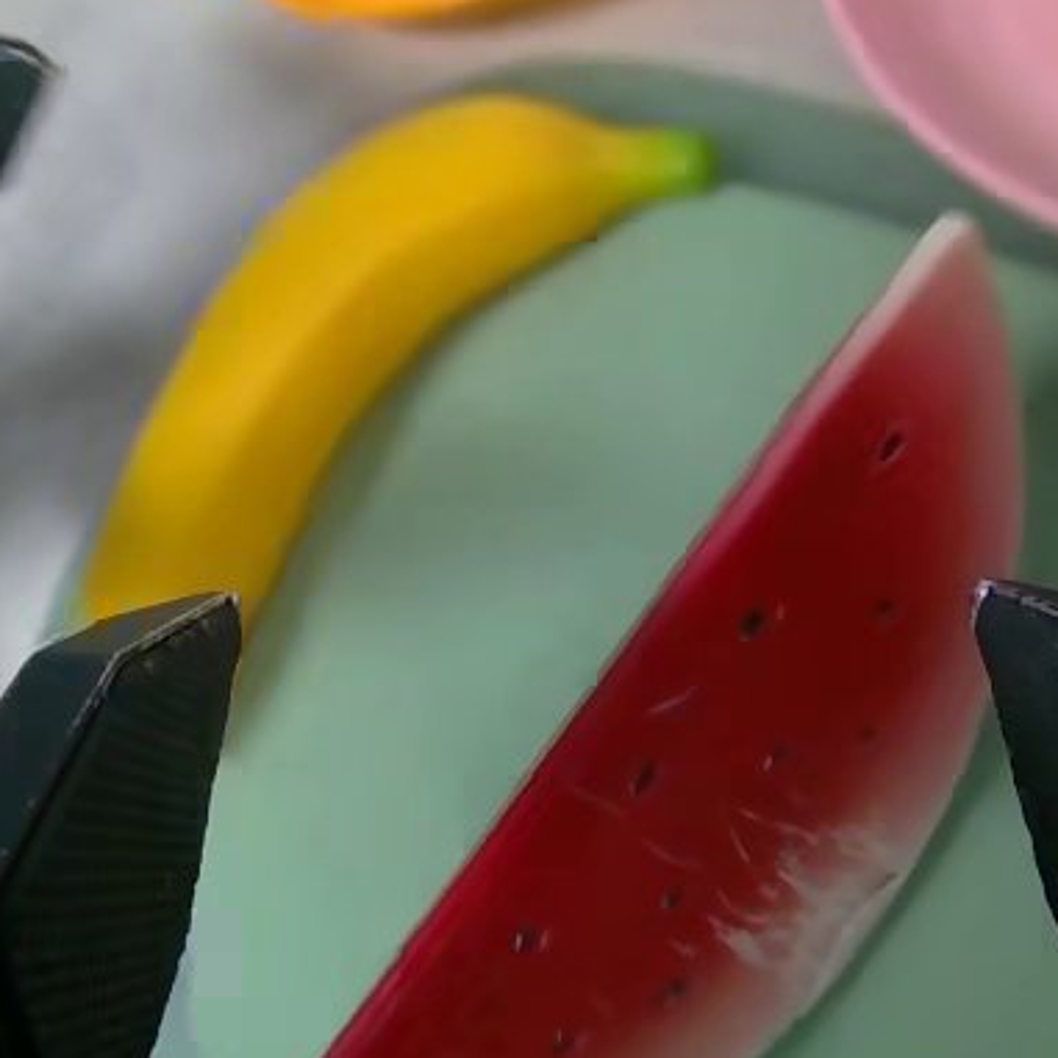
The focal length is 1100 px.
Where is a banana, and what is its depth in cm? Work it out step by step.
Pixel: (467, 192)
Edges: (86, 591), (574, 117)
Size in the image = √((574 − 86)² + (591 − 117)²) = 680 px
Physical size ≈ 13.2 cm
Depth = focal length × physical size ÷ size in the image = 1100 × 13.2 ÷ 680 = 21.4 cm
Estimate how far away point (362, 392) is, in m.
0.222
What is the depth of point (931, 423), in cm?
10.8
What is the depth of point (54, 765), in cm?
6.5
